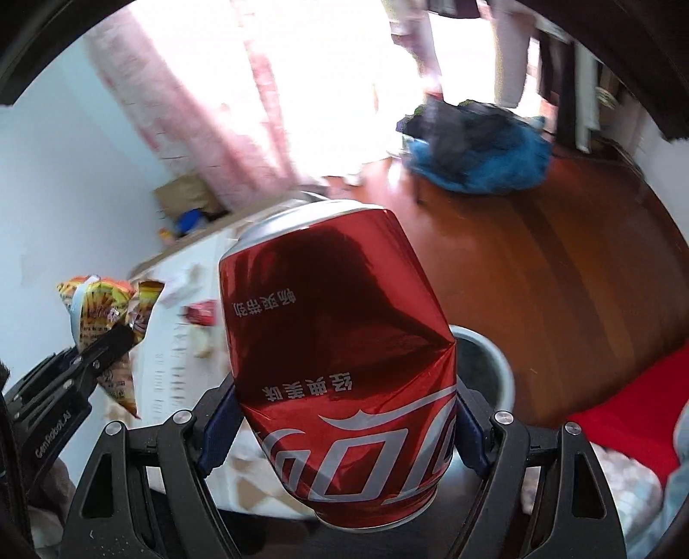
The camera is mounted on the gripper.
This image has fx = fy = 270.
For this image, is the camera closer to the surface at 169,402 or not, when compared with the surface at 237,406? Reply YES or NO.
NO

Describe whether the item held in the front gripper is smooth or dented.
dented

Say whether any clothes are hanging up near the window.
Yes, there are clothes hanging near the window.

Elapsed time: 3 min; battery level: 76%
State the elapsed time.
3 min

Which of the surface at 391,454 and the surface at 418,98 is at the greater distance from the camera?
the surface at 418,98

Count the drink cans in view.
There is one drink can.

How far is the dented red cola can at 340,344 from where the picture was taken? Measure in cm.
7.9 centimetres

